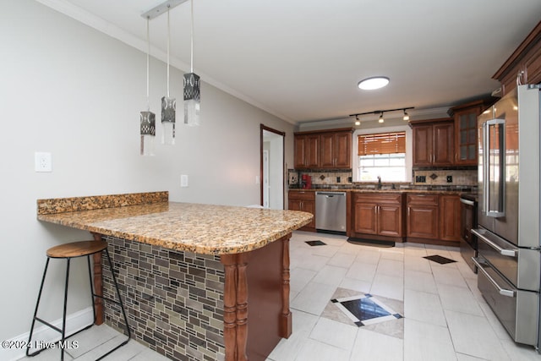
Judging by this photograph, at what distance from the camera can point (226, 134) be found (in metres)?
3.30

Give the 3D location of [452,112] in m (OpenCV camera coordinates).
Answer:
(2.96, -1.11, 4.00)

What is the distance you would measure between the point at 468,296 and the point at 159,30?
3.69 m

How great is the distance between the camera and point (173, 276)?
149 cm

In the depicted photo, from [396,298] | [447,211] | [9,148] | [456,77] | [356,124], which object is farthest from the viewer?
[356,124]

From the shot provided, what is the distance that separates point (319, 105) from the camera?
4.20m

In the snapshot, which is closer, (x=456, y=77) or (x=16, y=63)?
(x=16, y=63)

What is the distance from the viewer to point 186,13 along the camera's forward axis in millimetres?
1854

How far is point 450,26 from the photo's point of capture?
2.00m

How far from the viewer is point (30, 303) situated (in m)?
1.62

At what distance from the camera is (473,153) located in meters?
3.77

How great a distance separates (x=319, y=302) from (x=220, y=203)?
1.66 m

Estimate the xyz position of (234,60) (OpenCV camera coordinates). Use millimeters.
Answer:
(-376, -1256, 2578)

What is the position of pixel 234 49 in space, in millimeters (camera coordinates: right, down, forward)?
(-345, -1258, 2365)

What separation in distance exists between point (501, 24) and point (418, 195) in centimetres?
269

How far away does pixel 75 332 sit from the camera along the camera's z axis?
1.81 meters

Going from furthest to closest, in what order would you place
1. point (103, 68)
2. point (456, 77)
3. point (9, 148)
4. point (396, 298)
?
point (456, 77), point (396, 298), point (103, 68), point (9, 148)

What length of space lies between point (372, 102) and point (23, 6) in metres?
4.06

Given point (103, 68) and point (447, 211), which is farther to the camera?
point (447, 211)

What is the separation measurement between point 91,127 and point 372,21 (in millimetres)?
2351

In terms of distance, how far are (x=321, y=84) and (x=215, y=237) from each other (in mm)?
2834

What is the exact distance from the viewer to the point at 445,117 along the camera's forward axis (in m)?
4.39

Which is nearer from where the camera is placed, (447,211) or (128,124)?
(128,124)
